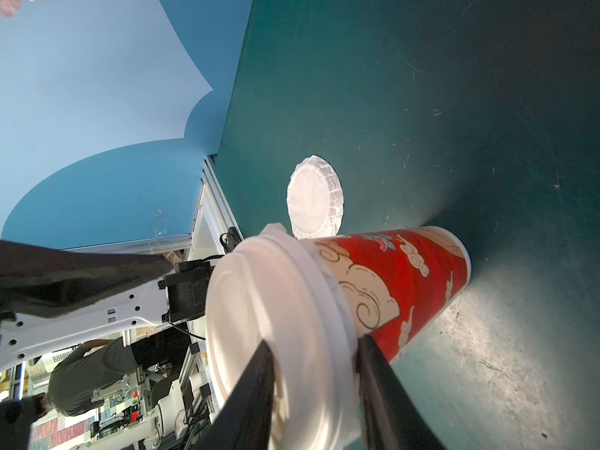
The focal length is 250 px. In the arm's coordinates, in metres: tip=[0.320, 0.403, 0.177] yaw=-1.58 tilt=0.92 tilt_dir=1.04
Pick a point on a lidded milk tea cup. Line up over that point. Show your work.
Lidded milk tea cup: at (410, 279)
Where the gripper would land: (456, 279)
Error right in the picture ≈ 0.008 m (as if seen from straight overhead; perspective puts the point's pixel left of the landing spot)
Error up in the picture ≈ 0.018 m
Picture right, in the arm's axes = (cos(yaw), sin(yaw)) = (cos(-1.58), sin(-1.58)) = (-0.009, -1.000)
Picture up, in the arm's axes = (-sin(yaw), cos(yaw)) = (1.000, -0.009)
Move = error right × picture right + error up × picture up = 0.008 × (-0.009, -1.000) + 0.018 × (1.000, -0.009) = (0.018, -0.008) m
Target = tip + move = (0.320, 0.403) + (0.018, -0.008) = (0.338, 0.395) m
Distance to move = √(0.018² + (-0.008)²) = 0.01970 m
Lined up to begin with (within 0.02 m)? 0.01970 < 0.02, so yes
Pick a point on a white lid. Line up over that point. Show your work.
White lid: at (254, 304)
Where the gripper would land: (456, 279)
Error right in the picture ≈ -0.008 m
Error up in the picture ≈ 0.021 m (as if seen from straight overhead; perspective puts the point's pixel below the landing spot)
Picture right, in the arm's axes = (cos(yaw), sin(yaw)) = (cos(-1.58), sin(-1.58)) = (-0.009, -1.000)
Picture up, in the arm's axes = (-sin(yaw), cos(yaw)) = (1.000, -0.009)
Move = error right × picture right + error up × picture up = -0.008 × (-0.009, -1.000) + 0.021 × (1.000, -0.009) = (0.021, 0.008) m
Target = tip + move = (0.320, 0.403) + (0.021, 0.008) = (0.341, 0.411) m
Distance to move = √(0.021² + 0.008²) = 0.022 m
Lined up to begin with (within 0.02 m)? 0.022 ≥ 0.02, so no
